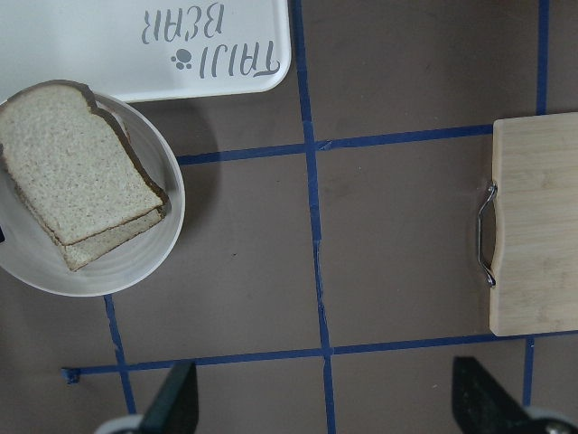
[INFO] closer to viewer point [369, 111] vs point [44, 143]: Point [44, 143]
[INFO] distance point [536, 175] to point [219, 334]: 39 cm
[INFO] measured distance point [181, 253] to point [369, 111]: 25 cm
